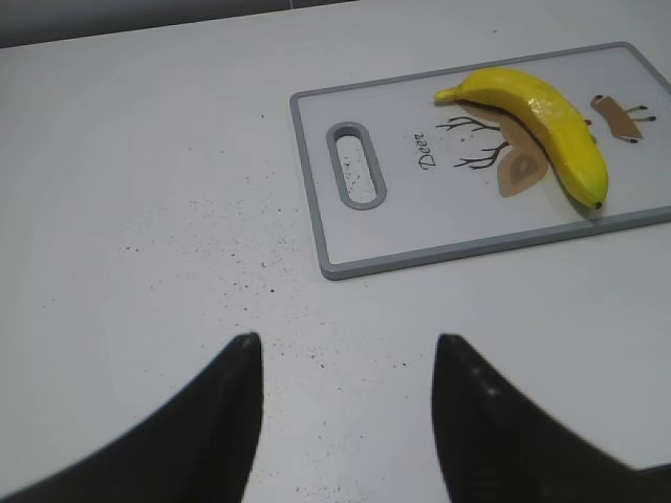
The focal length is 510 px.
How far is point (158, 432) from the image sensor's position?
77 millimetres

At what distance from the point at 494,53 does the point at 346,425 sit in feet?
1.377

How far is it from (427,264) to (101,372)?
24.9 cm

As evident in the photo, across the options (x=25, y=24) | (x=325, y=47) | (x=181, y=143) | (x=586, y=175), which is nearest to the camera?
(x=586, y=175)

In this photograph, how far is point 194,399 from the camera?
0.286ft

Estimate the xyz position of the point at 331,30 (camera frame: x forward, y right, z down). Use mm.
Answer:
(598, -8, -238)

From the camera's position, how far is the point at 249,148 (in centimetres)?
48.9

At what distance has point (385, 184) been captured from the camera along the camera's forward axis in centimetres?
44.8

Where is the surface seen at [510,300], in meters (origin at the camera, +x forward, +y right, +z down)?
(0.379, 0.126, 0.047)

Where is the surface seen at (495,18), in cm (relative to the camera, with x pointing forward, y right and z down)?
(59.4, 18.0, -25.0)

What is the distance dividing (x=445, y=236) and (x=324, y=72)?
0.245 m

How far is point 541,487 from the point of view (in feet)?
0.210

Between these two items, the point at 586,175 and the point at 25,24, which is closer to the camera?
the point at 586,175

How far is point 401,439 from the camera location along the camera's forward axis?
0.324m

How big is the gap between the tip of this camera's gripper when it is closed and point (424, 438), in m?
0.230

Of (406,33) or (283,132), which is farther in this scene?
(406,33)

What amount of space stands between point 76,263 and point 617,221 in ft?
1.417

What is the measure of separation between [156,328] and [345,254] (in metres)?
0.151

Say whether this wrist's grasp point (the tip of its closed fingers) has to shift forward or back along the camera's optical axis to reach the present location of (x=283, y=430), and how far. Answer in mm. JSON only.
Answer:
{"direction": "forward", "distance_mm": 212}

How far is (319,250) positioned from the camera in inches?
16.17

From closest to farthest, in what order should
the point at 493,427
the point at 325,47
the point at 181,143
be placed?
the point at 493,427 → the point at 181,143 → the point at 325,47

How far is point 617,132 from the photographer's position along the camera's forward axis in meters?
0.464

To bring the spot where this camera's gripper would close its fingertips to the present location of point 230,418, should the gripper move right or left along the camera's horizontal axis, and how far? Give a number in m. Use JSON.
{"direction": "left", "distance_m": 0.021}

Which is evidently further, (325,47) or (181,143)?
(325,47)

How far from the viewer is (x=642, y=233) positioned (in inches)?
16.05

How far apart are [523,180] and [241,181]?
24.6cm

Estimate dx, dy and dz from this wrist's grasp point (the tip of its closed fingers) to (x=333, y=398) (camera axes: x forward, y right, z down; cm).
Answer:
(22.2, -0.5, 7.5)
